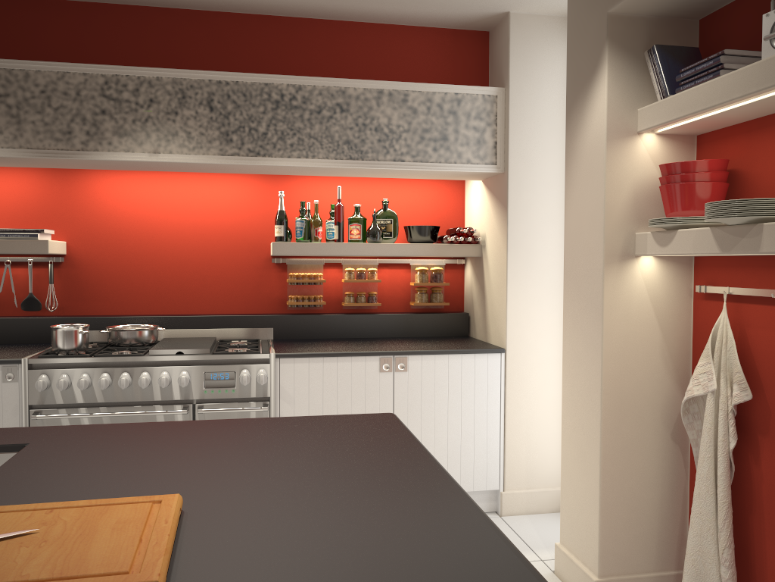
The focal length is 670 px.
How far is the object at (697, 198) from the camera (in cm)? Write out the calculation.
Endpoints: (660, 195), (727, 192)
True size ~ 27.1 cm
Size in pixels = sqrt((727 - 660)**2 + (195 - 192)**2) = 67 px
Distance = focal length * true size / size in pixels = 670 * 27.1 / 67 = 271.0 cm
